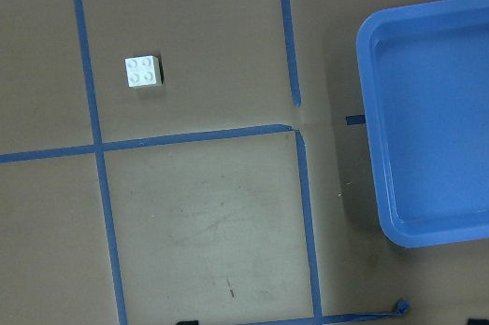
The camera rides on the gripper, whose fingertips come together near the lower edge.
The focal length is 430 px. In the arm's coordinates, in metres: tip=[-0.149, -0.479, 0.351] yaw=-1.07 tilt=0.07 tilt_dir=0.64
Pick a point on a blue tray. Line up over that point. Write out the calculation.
Blue tray: at (481, 83)
Spot straight below the gripper: (317, 202)
Gap right in the picture ≈ 0.192 m
Gap up in the picture ≈ 0.137 m
Picture right, in the arm's axes = (cos(yaw), sin(yaw)) = (cos(-1.07), sin(-1.07)) = (0.480, -0.877)
Picture up, in the arm's axes = (-sin(yaw), cos(yaw)) = (0.877, 0.480)
Move = gap right · picture right + gap up · picture up = 0.192 · (0.480, -0.877) + 0.137 · (0.877, 0.480) = (0.212, -0.103) m
Target = tip + move = (-0.149, -0.479) + (0.212, -0.103) = (0.063, -0.582) m
Length of the move = √(0.212² + (-0.103)²) = 0.236 m
Lined up before moving (within 0.02 m)? 0.236 ≥ 0.02, so no
